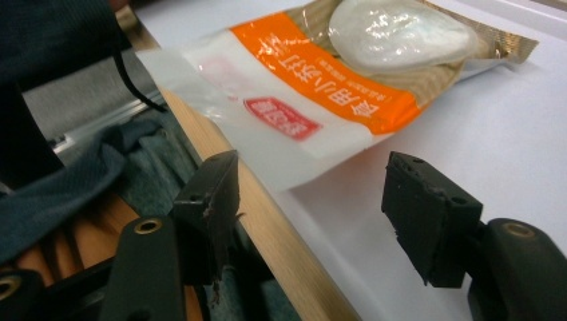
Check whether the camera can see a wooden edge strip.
yes
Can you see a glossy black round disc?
no
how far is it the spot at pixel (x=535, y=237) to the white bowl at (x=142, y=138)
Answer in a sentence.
The camera can't see the white bowl from here.
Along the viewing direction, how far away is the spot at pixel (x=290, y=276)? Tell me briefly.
0.140 m.
